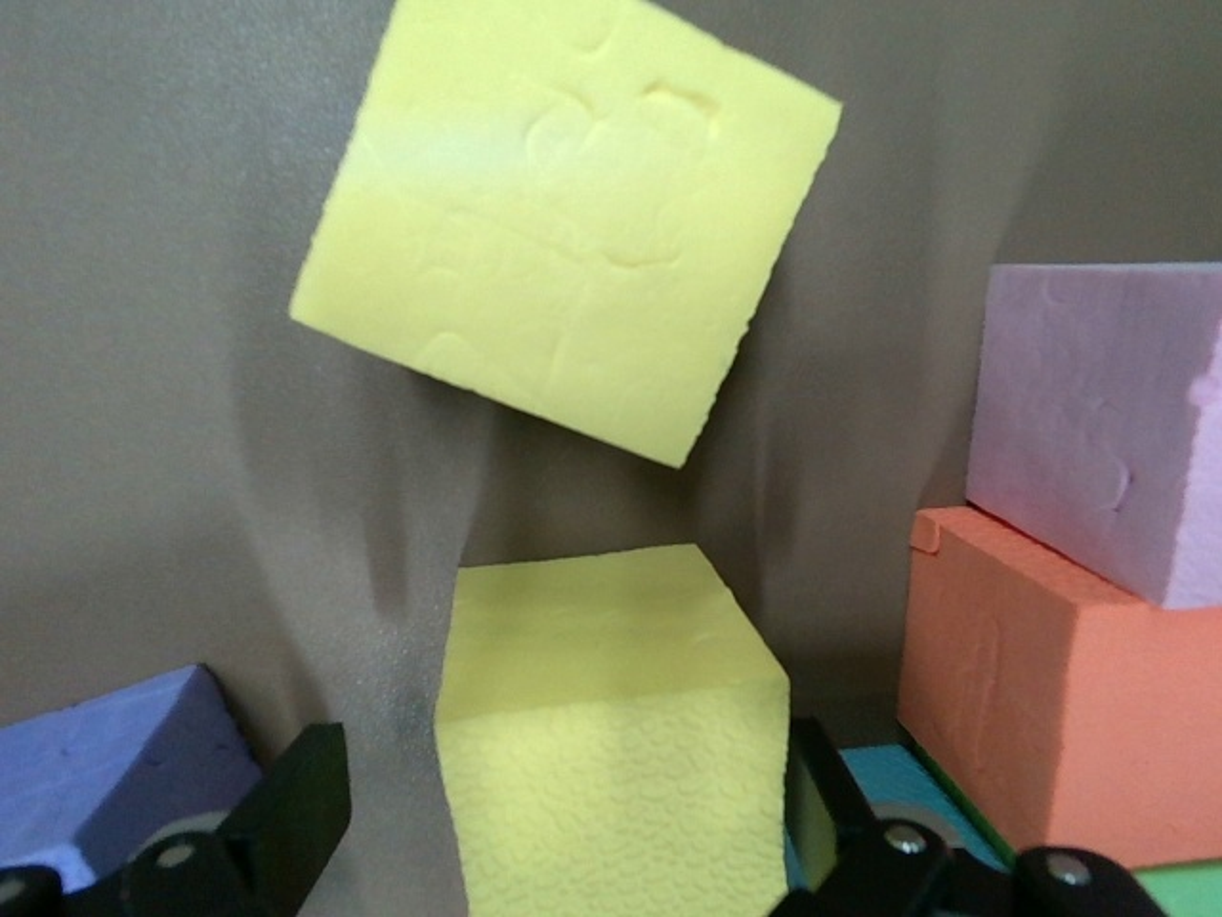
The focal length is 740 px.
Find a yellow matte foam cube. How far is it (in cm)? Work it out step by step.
Pixel: (613, 705)
Edge pixels: (438, 730), (785, 730)
Size in the image = 785 − 438 = 347 px
Physical size ≈ 5.8 cm
Depth = focal length × physical size / size in the image = 740 × 5.8 / 347 = 12.4 cm
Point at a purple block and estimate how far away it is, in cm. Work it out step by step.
Pixel: (1096, 438)
Edge pixels: (1095, 266), (1095, 572)
Size in the image = 572 − 266 = 306 px
Physical size ≈ 6.0 cm
Depth = focal length × physical size / size in the image = 740 × 6.0 / 306 = 14.5 cm
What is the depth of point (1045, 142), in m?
0.170
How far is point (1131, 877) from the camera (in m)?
0.094
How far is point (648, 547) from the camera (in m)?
0.182
